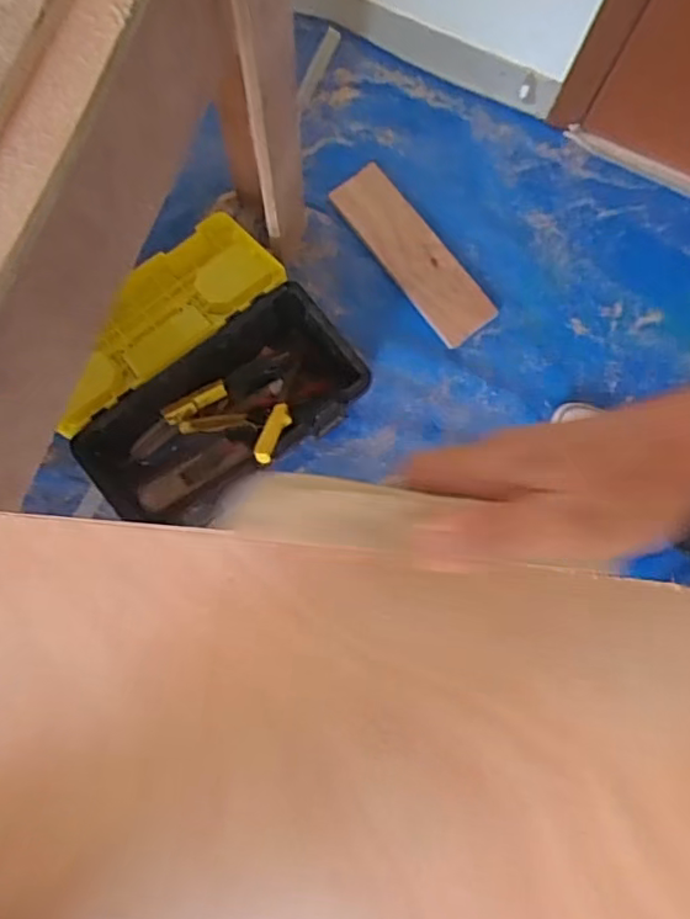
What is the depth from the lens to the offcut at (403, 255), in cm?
120.9
